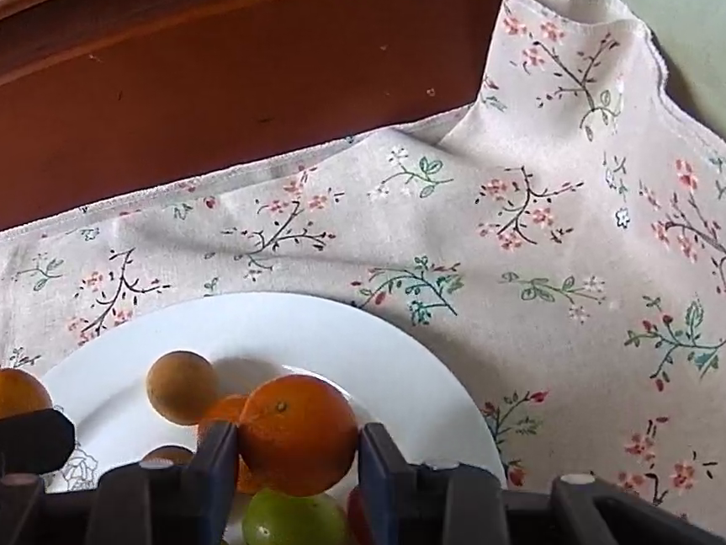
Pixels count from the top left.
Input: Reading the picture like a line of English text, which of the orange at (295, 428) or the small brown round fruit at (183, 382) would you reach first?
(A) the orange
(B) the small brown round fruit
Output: B
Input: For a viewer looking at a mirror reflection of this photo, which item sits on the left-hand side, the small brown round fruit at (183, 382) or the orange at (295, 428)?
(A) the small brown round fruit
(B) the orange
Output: B
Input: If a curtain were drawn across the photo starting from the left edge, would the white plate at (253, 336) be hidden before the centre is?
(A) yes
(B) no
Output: A
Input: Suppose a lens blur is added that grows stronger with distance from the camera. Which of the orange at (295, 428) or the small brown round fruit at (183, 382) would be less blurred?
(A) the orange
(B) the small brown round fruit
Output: A
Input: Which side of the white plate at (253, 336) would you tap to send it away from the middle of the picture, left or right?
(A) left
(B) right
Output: B
